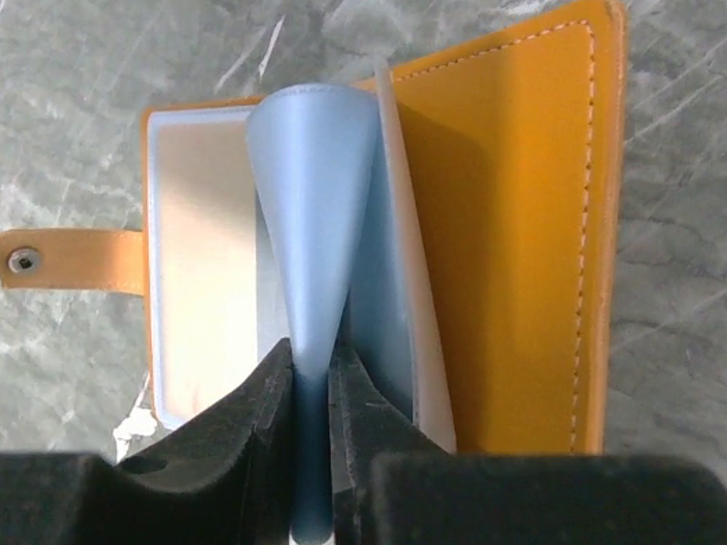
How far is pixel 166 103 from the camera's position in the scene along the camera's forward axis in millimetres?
187

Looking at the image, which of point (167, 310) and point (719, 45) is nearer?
point (719, 45)

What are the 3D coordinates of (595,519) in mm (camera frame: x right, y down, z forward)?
(12, 13, 31)

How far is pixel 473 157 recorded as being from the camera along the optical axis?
0.127 meters

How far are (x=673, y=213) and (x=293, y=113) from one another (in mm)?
79

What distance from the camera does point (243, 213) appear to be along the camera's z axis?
0.520 feet

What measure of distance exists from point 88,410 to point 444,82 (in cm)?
18.9

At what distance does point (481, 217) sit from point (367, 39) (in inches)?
2.23

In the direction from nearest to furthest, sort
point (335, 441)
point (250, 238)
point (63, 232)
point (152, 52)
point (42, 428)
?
point (335, 441) → point (250, 238) → point (152, 52) → point (63, 232) → point (42, 428)

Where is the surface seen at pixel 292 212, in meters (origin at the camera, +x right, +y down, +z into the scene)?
(-0.015, -0.013, 0.126)

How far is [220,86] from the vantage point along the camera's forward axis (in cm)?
17.5

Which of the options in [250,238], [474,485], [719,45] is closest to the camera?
[474,485]

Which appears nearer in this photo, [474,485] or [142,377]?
[474,485]

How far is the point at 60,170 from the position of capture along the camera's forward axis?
220 mm

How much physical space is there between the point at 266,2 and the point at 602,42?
90 mm

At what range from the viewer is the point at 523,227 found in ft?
0.392

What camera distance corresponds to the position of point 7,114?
0.762 feet

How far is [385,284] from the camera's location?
0.130m

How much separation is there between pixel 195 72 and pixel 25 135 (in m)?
0.095

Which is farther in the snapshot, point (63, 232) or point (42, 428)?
point (42, 428)

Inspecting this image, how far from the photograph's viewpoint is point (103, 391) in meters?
0.227

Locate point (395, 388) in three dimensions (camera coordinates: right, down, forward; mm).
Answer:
(7, 24, 127)

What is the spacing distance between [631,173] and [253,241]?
90 millimetres
